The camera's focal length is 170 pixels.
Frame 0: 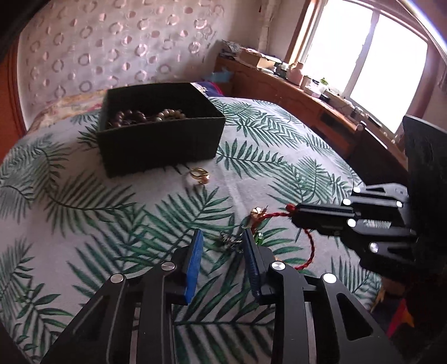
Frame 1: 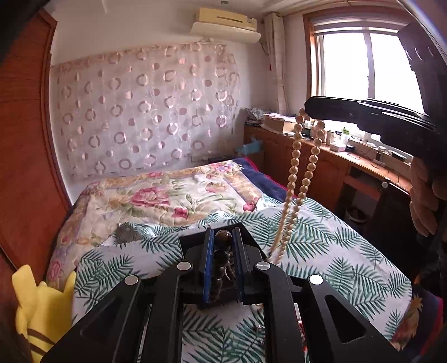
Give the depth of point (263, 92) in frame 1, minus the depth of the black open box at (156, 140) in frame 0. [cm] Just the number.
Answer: 198.5
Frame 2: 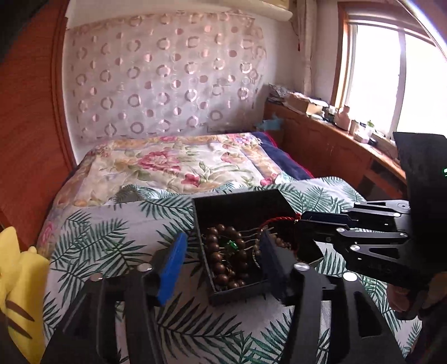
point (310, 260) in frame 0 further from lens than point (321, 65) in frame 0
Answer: no
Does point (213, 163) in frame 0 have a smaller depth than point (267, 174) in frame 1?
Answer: yes
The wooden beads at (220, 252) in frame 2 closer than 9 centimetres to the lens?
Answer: no
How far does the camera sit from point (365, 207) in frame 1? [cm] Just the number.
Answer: 127.9
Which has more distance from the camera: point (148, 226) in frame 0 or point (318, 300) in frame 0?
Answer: point (148, 226) in frame 0
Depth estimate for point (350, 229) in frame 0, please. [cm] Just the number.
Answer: 9.7
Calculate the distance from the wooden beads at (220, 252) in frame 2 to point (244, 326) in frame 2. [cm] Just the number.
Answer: 9.6
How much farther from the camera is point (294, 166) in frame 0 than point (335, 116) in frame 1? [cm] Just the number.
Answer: 14.2
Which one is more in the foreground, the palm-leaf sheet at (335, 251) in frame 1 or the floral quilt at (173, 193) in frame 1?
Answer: palm-leaf sheet
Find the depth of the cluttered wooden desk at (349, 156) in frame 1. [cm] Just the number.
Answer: 111.7
